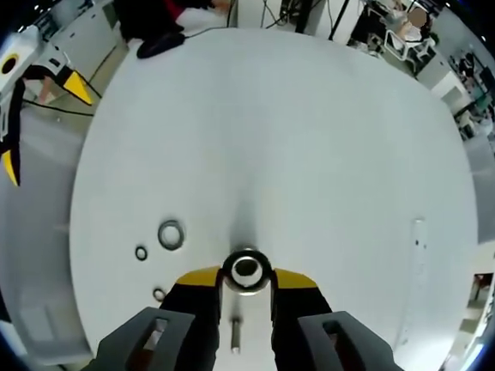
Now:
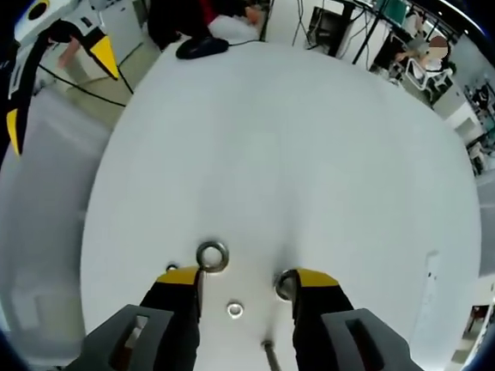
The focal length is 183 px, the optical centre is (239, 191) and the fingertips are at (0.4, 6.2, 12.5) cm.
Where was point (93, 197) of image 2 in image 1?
[73, 207]
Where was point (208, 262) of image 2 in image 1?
[167, 241]
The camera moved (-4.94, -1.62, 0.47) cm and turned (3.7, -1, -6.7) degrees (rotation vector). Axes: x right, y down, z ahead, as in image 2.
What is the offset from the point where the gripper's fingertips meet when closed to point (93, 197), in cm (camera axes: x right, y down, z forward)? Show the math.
Same point in image 1: (73, 207)
Lens distortion: too large to triangulate
Depth by eye ≈ 20.3 cm
Right of the camera ≈ -21.4 cm
Down from the camera ≈ 1.0 cm
From the fingertips = (right, down, depth) - fingertips = (-21.4, 1.0, 20.3) - (0.4, 6.2, 12.5) = (-21.8, -5.2, 7.8) cm
If I closed now, would that point be between the fingertips? no
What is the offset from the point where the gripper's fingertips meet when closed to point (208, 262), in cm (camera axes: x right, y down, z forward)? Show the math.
Same point in image 1: (167, 241)
Lens distortion: too large to triangulate
Depth by eye ≈ 18.3 cm
Right of the camera ≈ -3.4 cm
Down from the camera ≈ 7.7 cm
From the fingertips = (right, down, depth) - fingertips = (-3.4, 7.7, 18.3) - (0.4, 6.2, 12.5) = (-3.8, 1.5, 5.8) cm
If I closed now, would that point be between the fingertips? no
